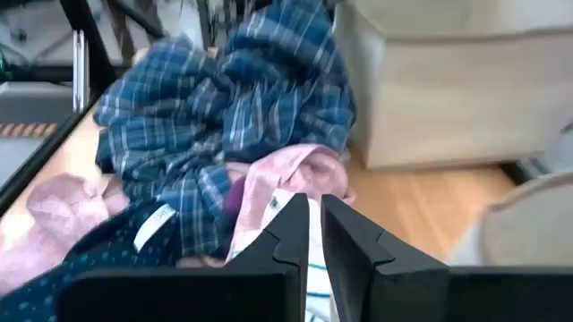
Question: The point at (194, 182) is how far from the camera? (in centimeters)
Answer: 33.5 centimeters

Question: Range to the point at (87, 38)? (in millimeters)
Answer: 566 millimeters

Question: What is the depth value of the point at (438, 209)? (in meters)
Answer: 0.393 meters

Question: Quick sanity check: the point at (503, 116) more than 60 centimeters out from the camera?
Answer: no

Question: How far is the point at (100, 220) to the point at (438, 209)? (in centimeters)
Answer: 41.5 centimeters

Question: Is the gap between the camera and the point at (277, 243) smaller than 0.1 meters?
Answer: yes

